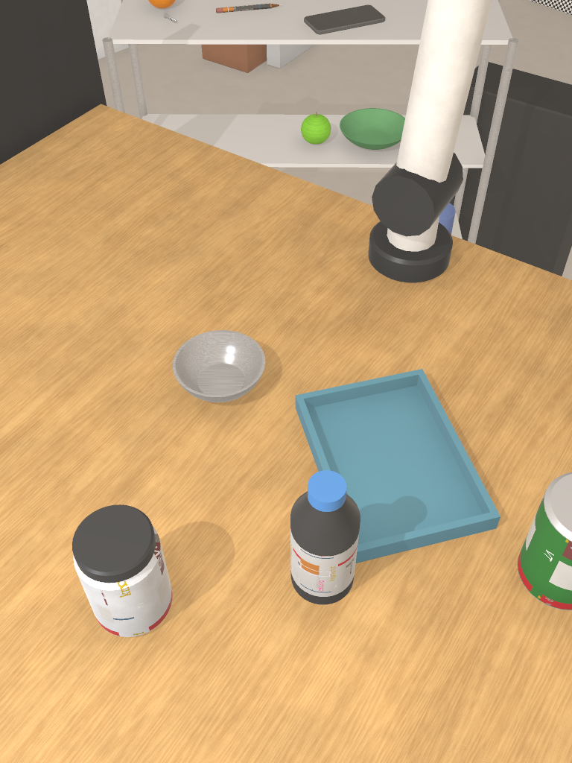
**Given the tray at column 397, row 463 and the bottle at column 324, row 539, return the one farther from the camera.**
the tray

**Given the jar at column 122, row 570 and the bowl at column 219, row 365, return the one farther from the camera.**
the bowl

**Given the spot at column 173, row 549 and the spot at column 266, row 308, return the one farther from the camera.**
the spot at column 266, row 308

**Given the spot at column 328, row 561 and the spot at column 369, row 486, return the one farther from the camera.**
the spot at column 369, row 486

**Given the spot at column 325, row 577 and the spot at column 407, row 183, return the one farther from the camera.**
the spot at column 407, row 183

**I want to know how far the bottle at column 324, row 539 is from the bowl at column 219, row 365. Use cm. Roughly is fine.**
32 cm

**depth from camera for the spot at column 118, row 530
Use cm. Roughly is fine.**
61 cm

